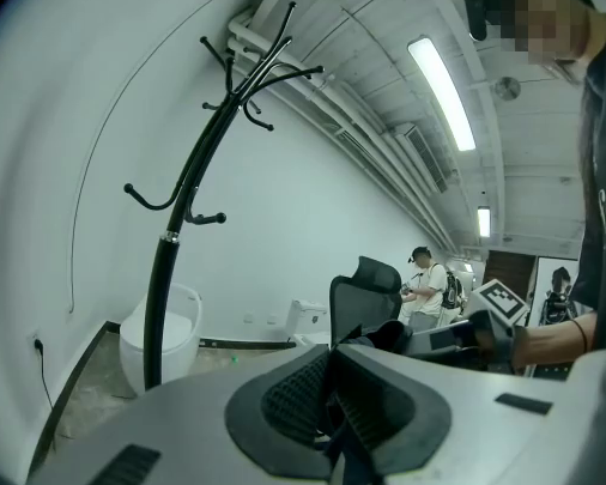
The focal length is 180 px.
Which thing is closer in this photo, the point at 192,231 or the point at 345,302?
the point at 345,302

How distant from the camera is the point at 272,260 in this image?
5.862 feet

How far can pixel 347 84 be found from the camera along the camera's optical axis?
1497 millimetres

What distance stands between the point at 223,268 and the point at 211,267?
0.104 metres

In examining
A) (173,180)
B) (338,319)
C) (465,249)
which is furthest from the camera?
(465,249)

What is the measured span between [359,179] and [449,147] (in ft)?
3.847

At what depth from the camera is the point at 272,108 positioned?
1.631 m

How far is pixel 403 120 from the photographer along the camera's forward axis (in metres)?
1.682

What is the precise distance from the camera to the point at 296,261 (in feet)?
6.282

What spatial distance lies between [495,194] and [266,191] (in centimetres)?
328.7

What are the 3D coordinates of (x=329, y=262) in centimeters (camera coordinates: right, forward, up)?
(32.1, 214.0, -24.5)

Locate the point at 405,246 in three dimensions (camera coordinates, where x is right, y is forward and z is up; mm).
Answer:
(1865, 2973, -52)

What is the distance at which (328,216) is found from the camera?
2.075 meters

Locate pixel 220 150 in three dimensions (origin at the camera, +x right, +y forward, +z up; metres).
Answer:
(-0.727, 1.459, 0.799)

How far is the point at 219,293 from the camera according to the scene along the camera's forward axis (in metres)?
1.555

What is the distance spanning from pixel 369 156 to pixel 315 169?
2.650 ft

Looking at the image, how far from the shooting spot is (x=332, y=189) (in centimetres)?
207.4

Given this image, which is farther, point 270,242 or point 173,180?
point 270,242

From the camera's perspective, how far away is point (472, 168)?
5.670 feet

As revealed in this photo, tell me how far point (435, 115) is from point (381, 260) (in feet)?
6.754

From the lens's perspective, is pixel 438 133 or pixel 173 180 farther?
pixel 438 133

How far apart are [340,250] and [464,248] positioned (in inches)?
143.79

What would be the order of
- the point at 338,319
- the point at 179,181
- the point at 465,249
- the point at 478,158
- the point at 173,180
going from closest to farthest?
the point at 179,181, the point at 338,319, the point at 173,180, the point at 478,158, the point at 465,249
